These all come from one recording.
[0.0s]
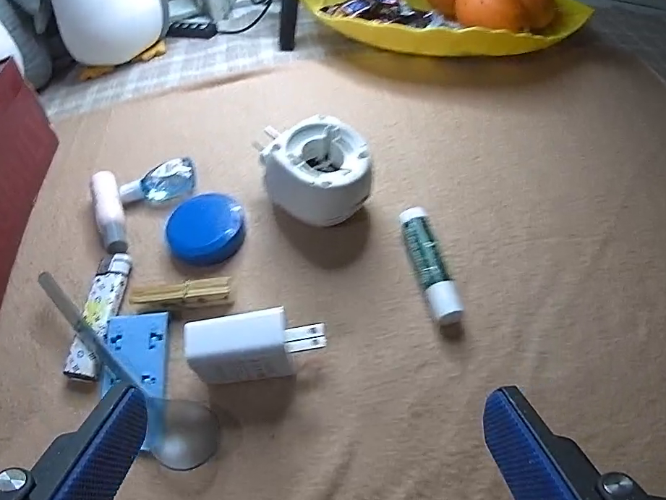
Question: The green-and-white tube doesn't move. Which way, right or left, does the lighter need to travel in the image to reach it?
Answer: Right.

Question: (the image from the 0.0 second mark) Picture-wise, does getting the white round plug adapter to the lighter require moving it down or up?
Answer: Down.

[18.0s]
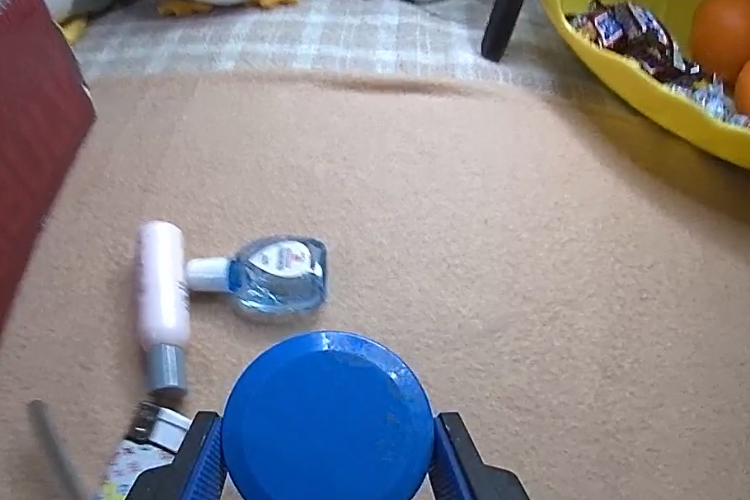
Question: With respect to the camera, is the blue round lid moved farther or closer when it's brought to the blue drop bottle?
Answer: Farther.

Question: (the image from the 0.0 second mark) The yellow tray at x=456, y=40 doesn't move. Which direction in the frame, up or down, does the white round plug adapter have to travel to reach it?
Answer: Up.

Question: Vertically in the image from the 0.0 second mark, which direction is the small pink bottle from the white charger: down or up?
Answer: Up.

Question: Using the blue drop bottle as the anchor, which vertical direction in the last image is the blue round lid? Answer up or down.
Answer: Down.

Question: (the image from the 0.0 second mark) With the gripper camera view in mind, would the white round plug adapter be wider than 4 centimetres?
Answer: Yes.

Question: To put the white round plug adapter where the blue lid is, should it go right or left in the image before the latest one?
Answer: Left.

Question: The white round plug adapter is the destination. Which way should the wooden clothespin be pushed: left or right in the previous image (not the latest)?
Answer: Right.

